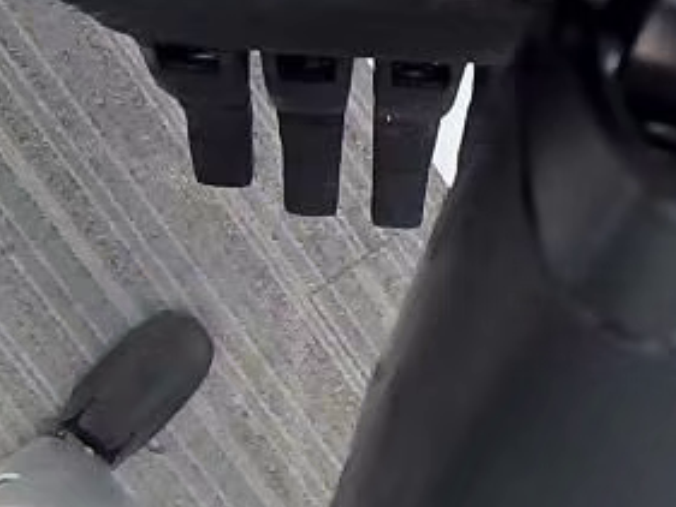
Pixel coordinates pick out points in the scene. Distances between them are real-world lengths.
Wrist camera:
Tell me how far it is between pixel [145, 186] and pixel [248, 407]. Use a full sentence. Going straight from pixel [145, 186] to pixel [248, 407] covers 7.3 inches.
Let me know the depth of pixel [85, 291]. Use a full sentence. Pixel [85, 291] sits 21.8 inches from the camera.
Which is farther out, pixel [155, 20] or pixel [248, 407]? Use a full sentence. Of pixel [155, 20] and pixel [248, 407], the more distant from the viewpoint is pixel [248, 407].
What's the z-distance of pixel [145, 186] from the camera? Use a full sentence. Relative to the camera, pixel [145, 186] sits at a depth of 21.9 inches.
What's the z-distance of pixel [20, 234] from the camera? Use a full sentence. Pixel [20, 234] appears at a camera distance of 21.5 inches.
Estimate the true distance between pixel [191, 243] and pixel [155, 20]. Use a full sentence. The Euclidean distance from pixel [191, 243] to pixel [155, 20] measures 19.5 inches.
